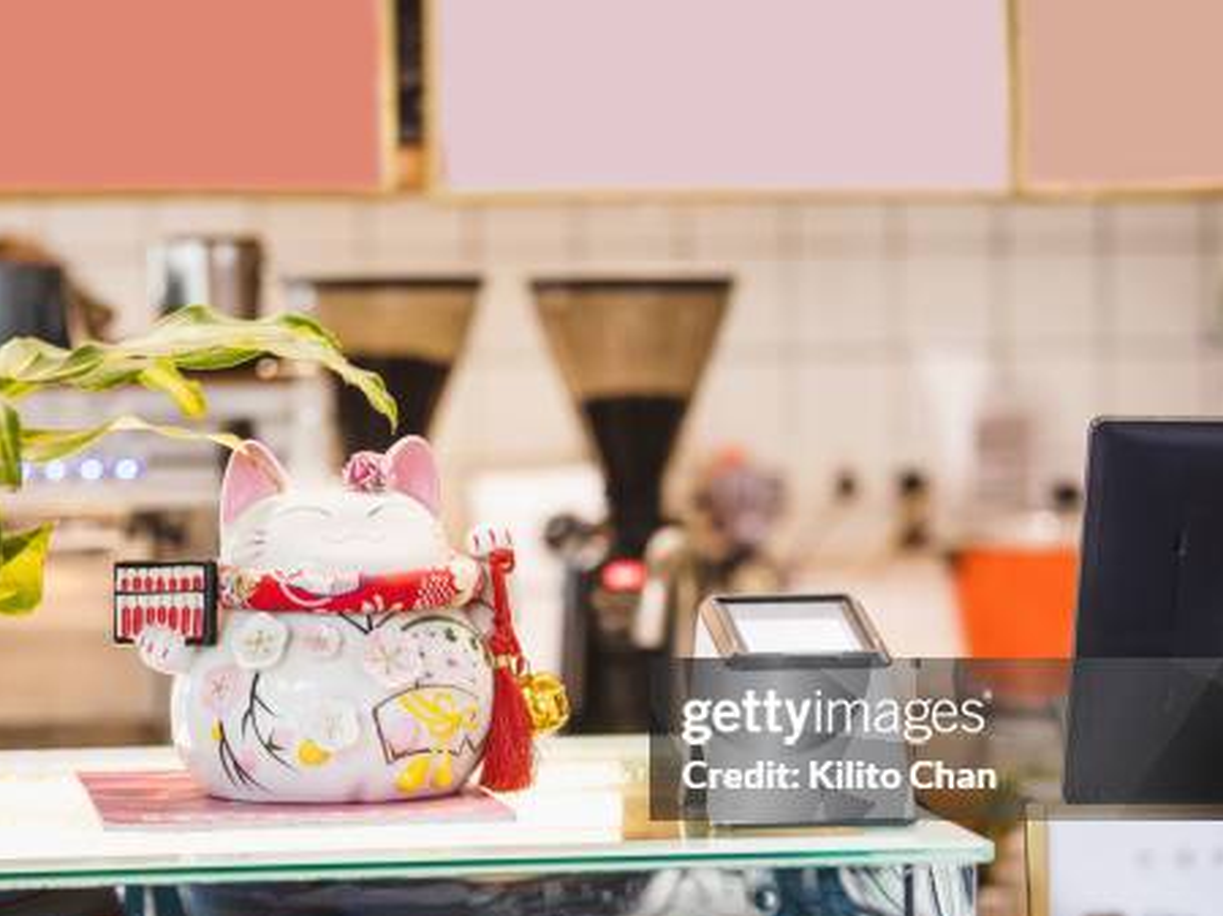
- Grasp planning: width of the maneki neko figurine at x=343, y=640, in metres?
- 0.226 m
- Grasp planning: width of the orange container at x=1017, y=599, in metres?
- 0.132 m
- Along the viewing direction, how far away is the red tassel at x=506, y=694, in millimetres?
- 1656 mm
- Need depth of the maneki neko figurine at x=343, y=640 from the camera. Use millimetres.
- 1594 mm
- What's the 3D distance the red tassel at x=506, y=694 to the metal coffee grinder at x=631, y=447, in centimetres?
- 160.2 cm
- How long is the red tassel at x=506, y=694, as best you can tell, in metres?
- 0.119 m
